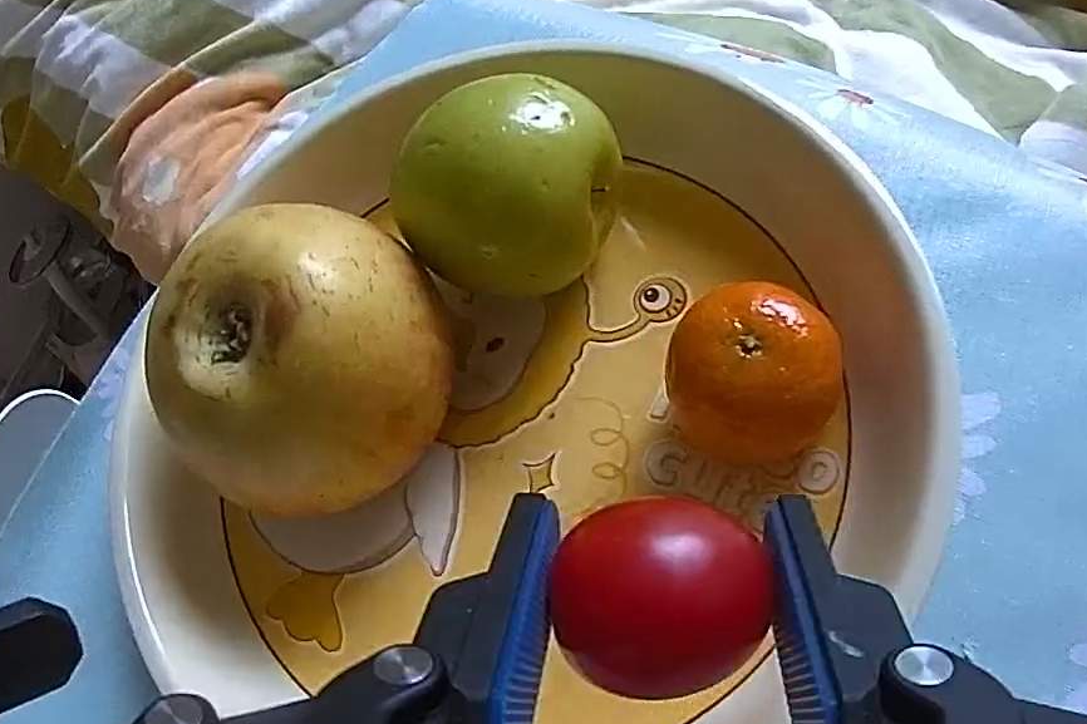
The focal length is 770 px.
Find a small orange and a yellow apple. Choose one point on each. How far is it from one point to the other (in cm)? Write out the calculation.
Small orange: pixel (755, 368), depth ≈ 14.7 cm
Yellow apple: pixel (295, 354), depth ≈ 13.4 cm
Gap across the image ≈ 8.7 cm
Depth gap = 14.7 - 13.4 = 1.3 cm
Straight-line distance = sqrt(gap across the image^2 + depth gap^2) = sqrt(8.7^2 + 1.3^2) = 8.8 cm
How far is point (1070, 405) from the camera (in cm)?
17.3
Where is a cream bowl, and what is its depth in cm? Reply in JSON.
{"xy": [904, 272], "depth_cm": 15.5}
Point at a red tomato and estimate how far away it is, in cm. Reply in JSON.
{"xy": [663, 592], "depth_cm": 9.9}
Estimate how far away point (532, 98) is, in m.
0.168
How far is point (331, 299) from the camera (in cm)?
13.9
